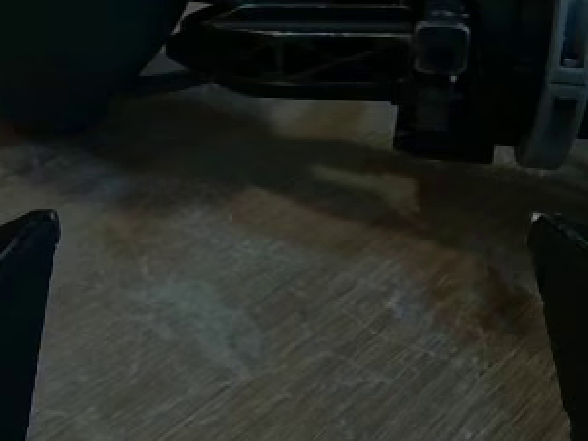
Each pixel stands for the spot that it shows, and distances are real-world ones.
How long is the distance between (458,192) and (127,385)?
13.2cm

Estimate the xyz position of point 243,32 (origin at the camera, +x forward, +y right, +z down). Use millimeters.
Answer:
(220, -14, -54)

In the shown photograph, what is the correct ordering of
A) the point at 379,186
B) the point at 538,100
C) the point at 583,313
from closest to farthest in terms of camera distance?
the point at 583,313 < the point at 538,100 < the point at 379,186

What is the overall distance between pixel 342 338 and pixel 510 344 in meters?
0.05

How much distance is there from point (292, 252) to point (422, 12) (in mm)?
77

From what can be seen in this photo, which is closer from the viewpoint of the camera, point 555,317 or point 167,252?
point 555,317

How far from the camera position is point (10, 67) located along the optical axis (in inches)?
8.52

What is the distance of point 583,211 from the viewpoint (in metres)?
0.27

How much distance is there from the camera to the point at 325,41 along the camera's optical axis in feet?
0.70

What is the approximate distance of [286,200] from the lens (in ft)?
0.81

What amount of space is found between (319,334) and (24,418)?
0.12 meters

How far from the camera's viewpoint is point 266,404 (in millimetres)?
190

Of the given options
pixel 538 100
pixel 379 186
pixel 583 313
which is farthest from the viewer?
pixel 379 186

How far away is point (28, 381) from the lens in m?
0.10

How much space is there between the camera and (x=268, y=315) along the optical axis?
0.21 meters

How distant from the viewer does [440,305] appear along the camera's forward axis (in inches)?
8.84

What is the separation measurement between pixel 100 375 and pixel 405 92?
4.26 inches

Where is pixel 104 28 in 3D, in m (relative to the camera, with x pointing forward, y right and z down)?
(0.213, -0.053, -0.054)

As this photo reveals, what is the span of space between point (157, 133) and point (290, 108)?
5.3 centimetres

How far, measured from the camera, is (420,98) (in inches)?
8.32

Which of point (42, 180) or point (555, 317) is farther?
point (42, 180)

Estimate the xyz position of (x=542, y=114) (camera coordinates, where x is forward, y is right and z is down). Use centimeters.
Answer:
(20.6, 6.5, -2.8)

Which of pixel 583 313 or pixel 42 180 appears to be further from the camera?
pixel 42 180
